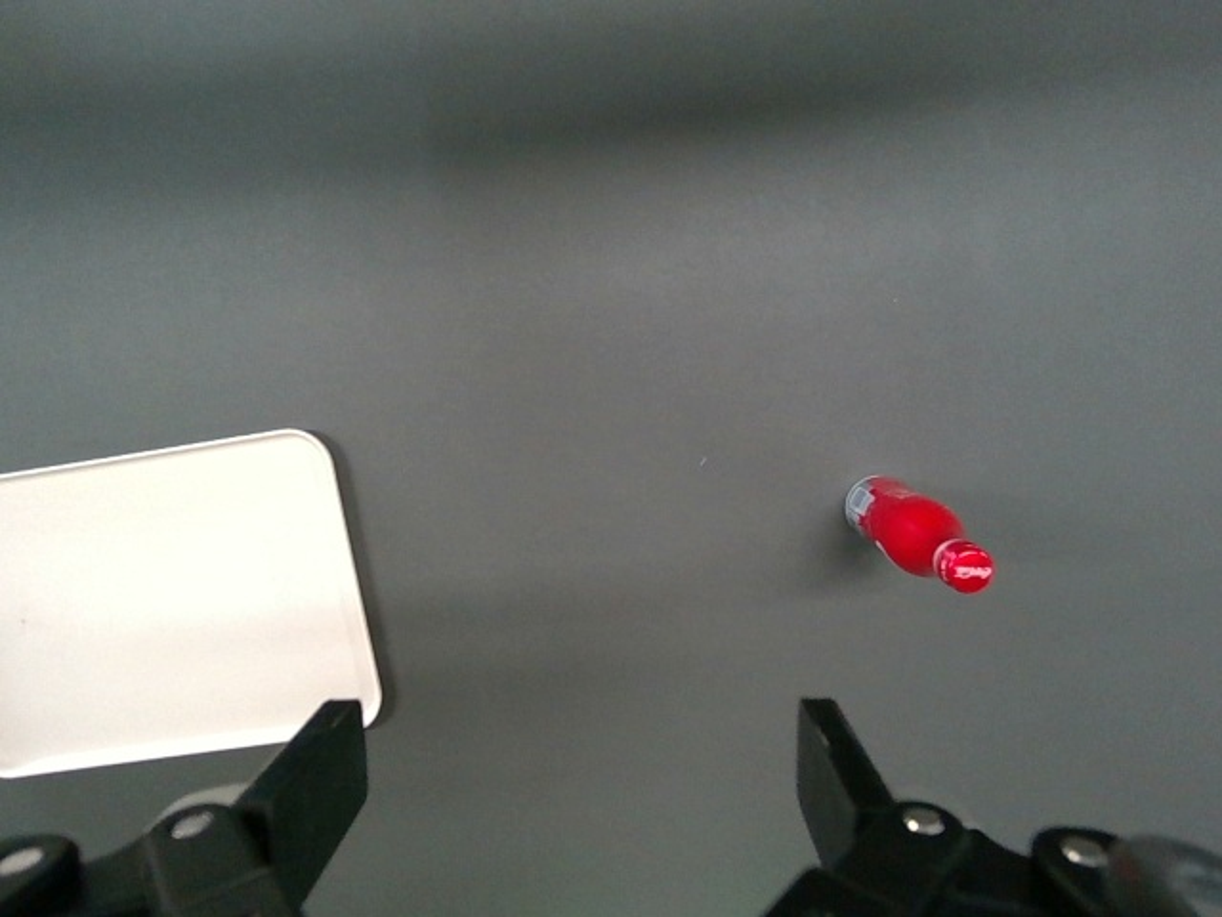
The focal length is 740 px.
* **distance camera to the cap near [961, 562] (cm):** 41.8
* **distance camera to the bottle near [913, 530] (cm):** 46.6
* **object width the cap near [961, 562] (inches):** 1.3
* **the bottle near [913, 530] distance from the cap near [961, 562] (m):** 0.051
